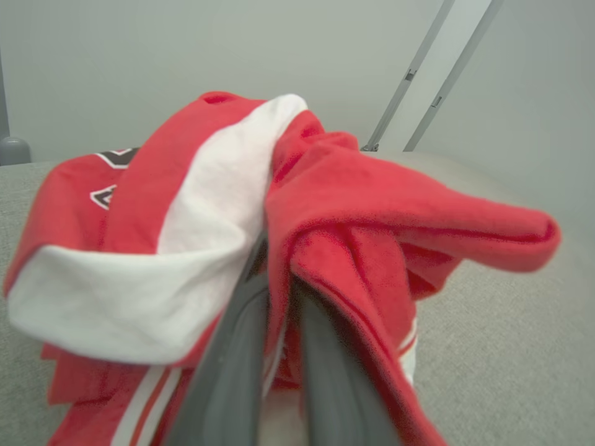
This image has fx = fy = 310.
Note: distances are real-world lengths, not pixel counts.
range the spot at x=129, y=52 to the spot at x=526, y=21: 825 millimetres
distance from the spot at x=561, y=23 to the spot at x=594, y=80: 140 millimetres
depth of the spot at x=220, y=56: 608 millimetres
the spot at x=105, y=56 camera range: 467 millimetres
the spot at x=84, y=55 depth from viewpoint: 446 millimetres
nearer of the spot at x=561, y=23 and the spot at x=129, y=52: the spot at x=129, y=52
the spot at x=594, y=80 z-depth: 587 millimetres
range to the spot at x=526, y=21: 658 millimetres
